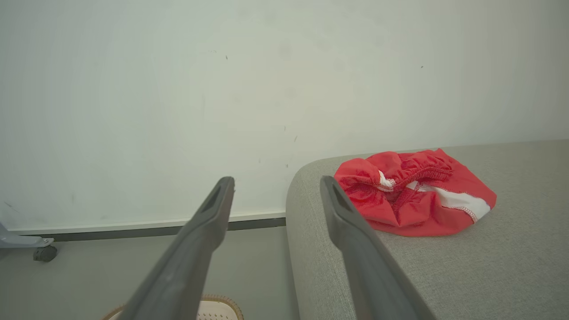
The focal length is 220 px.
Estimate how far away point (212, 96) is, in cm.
61.8
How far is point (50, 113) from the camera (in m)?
0.610
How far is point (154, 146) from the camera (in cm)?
67.0
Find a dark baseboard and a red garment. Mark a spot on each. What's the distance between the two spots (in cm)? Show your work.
Dark baseboard: at (265, 222), depth ≈ 81.5 cm
Red garment: at (418, 194), depth ≈ 31.9 cm
Difference in the image plane ≈ 30.9 cm
Depth difference = 81.5 − 31.9 = 49.6 cm
Straight-line distance = √(difference in the image plane² + depth difference²) = √(30.9² + 49.6²) = 58.4 cm
